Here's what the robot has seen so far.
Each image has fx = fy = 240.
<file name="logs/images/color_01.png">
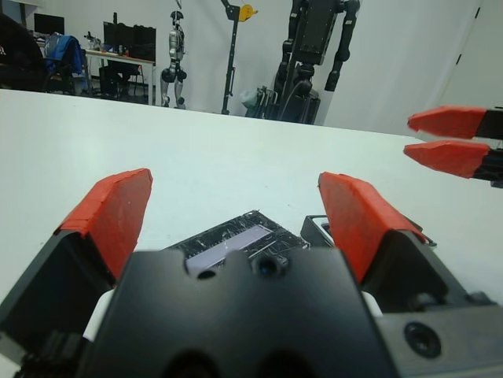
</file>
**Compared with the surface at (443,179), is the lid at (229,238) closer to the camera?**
Yes.

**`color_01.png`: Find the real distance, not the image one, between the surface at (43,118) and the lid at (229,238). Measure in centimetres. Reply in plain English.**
The distance from the surface at (43,118) to the lid at (229,238) is 43.6 centimeters.

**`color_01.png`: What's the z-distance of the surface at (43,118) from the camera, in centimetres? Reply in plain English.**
The surface at (43,118) has a depth from the camera of 40.1 centimeters.

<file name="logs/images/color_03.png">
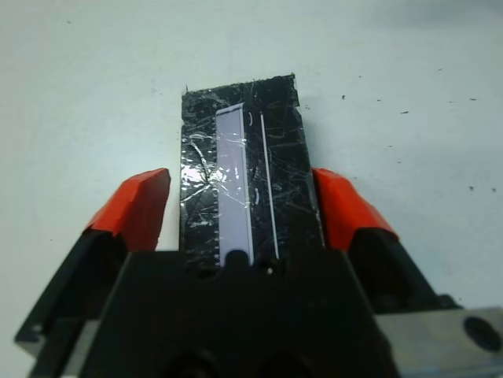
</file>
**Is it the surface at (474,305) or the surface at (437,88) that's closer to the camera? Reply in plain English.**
Checking the surface at (474,305) against the surface at (437,88), the one with less depth is the surface at (474,305).

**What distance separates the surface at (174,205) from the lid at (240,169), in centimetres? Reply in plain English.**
A straight line from the surface at (174,205) to the lid at (240,169) would be 6.1 centimeters long.

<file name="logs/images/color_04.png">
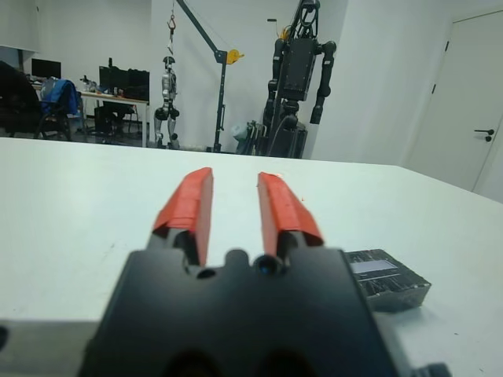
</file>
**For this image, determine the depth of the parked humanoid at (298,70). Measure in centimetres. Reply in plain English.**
The parked humanoid at (298,70) is at a depth of 151.6 centimeters.

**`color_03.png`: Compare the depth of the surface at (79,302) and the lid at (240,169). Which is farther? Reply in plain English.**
Ranking the surface at (79,302) and the lid at (240,169) by depth, the farther comes out as the lid at (240,169).

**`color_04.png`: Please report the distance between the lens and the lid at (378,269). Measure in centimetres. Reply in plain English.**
Measured from the camera, the lid at (378,269) is 21.3 centimeters away.

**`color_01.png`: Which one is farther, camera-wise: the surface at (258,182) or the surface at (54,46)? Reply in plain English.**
Measured from the camera, the farther of the surface at (258,182) and the surface at (54,46) is the surface at (54,46).

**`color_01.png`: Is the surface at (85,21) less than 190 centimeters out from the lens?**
No.

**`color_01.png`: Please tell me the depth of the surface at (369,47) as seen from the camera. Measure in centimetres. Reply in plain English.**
The surface at (369,47) is at a depth of 230.1 centimeters.

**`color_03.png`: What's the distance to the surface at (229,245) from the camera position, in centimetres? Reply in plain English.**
Measured from the camera, the surface at (229,245) is 9.8 centimeters away.

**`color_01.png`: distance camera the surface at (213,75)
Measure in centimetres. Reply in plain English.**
Measured from the camera, the surface at (213,75) is 252.1 centimeters away.

